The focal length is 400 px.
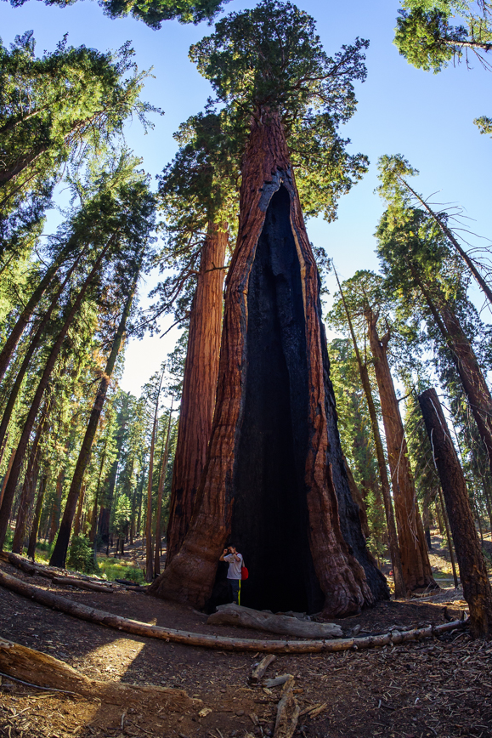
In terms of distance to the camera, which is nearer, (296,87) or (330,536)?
(330,536)

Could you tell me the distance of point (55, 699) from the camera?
9.13 ft

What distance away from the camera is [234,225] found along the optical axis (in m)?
13.0

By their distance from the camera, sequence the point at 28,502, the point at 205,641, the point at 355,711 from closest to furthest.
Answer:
the point at 355,711
the point at 205,641
the point at 28,502

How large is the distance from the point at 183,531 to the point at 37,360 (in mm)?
11764

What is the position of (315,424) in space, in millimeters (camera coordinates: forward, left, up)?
(7283, -1271, -998)

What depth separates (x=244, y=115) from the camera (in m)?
10.5

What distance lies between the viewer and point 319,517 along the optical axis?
671cm

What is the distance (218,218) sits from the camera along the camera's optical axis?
11317 mm

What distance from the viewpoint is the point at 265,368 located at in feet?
29.7

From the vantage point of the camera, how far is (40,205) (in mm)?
14330

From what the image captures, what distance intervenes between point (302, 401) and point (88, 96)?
1211 centimetres

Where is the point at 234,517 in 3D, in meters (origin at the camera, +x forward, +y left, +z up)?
(7.78, 0.22, -2.82)

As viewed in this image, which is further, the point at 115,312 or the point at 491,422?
the point at 115,312

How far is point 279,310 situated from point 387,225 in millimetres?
8833

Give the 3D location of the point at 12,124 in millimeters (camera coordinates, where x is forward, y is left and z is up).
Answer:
(11786, 6812, 7155)

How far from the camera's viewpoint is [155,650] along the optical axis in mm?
4458

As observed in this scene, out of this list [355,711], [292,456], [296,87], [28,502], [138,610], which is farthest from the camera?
[28,502]

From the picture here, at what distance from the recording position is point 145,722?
2.85m

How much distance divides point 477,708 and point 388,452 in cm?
1235

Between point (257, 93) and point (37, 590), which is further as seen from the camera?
point (257, 93)

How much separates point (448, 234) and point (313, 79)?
557 cm

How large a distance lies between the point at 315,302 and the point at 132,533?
52334 millimetres
